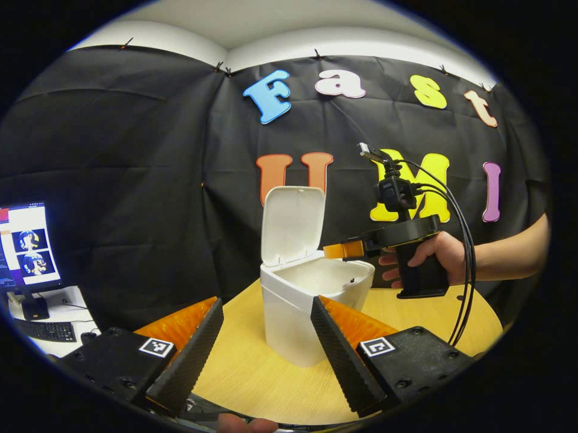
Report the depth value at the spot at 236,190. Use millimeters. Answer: 801 millimeters.
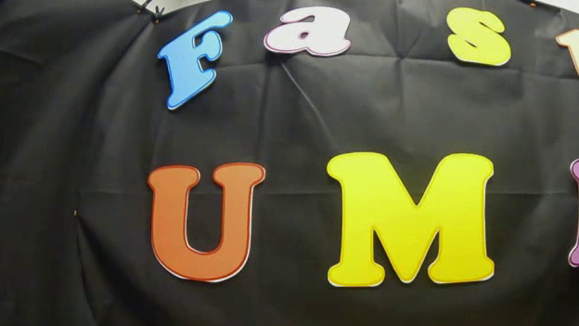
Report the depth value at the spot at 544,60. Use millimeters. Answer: 530 millimeters.
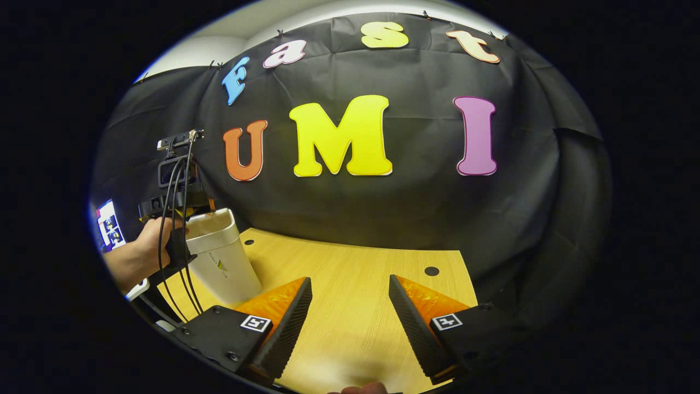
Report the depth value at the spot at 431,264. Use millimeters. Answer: 569 millimeters.
